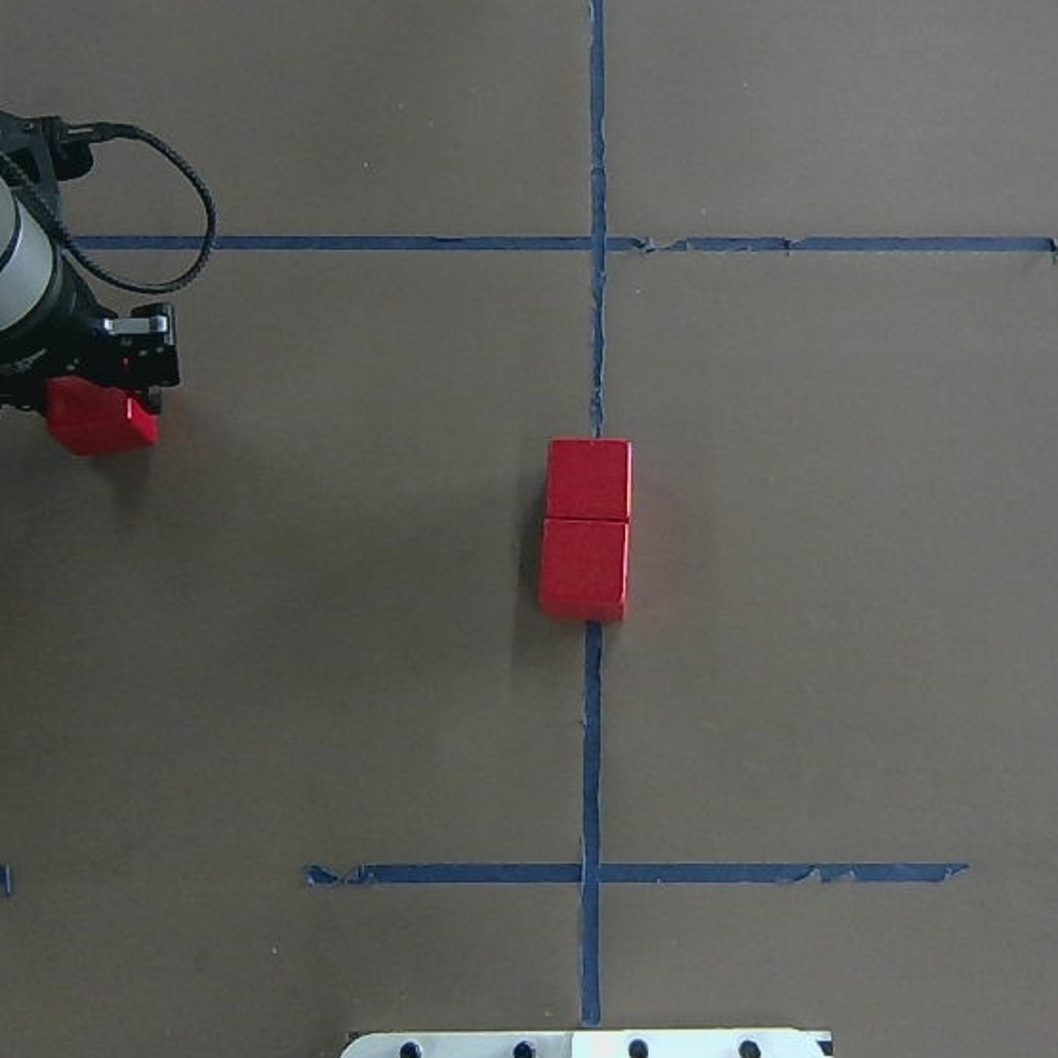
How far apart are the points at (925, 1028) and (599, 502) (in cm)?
34.1
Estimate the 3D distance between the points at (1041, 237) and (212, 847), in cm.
64.8
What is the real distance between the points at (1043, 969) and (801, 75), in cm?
59.4
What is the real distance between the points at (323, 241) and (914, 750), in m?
0.500
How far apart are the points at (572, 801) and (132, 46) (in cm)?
60.5
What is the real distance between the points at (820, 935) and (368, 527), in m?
0.357
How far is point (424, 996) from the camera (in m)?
0.733
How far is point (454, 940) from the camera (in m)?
0.740
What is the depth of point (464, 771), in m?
0.777
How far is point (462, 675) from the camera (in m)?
0.795
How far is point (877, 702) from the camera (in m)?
0.791
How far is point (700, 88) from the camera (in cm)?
94.3
